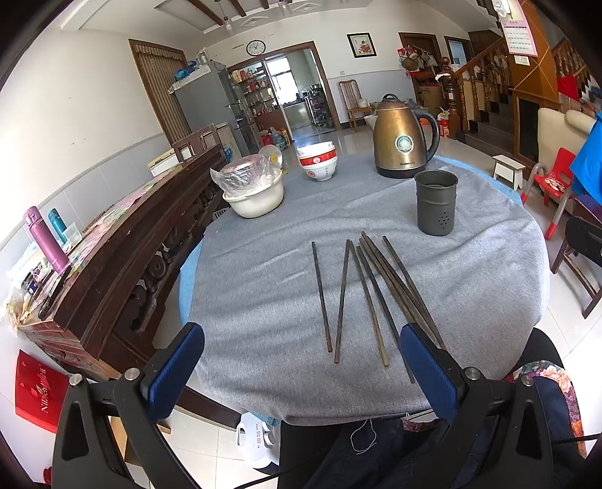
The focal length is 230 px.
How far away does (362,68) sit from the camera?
3.30 m

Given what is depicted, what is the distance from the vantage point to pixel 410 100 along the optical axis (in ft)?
11.83

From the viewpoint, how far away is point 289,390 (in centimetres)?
24.4

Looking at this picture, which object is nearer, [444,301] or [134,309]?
[444,301]

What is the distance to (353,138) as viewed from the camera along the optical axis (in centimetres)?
341.6

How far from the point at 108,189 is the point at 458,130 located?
398.3cm

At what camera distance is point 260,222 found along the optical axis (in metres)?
0.61

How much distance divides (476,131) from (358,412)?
3545 mm

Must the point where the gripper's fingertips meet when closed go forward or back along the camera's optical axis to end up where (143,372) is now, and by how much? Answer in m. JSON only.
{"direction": "back", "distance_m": 0.067}

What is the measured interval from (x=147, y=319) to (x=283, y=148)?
4.15 m

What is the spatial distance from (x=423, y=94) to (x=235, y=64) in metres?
3.85

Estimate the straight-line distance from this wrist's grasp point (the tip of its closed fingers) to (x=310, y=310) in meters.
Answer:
0.21

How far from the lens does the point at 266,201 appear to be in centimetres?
60.9

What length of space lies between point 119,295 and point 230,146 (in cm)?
235.4

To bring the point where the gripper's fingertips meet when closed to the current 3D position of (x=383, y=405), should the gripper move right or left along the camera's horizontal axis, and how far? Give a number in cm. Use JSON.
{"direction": "right", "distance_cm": 8.8}

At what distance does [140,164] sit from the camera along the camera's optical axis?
159.8 cm

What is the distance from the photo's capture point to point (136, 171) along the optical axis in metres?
1.53

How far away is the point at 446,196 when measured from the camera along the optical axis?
0.32 meters

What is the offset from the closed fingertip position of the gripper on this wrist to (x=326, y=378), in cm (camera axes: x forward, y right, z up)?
(11.6, 3.0, -10.6)

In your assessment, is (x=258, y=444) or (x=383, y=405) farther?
(x=258, y=444)

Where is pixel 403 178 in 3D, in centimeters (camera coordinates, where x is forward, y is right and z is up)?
(57.1, 28.7, 22.1)

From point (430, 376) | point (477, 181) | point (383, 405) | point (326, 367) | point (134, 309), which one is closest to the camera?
point (430, 376)

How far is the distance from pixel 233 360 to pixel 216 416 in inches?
15.91

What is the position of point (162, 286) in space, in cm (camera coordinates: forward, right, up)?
(48.9, -33.5, -6.9)

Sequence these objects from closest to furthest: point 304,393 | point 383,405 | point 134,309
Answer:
point 383,405, point 304,393, point 134,309

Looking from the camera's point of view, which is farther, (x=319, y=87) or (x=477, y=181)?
(x=319, y=87)

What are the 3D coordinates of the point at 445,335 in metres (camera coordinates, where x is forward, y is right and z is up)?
(0.239, 0.183, -0.097)
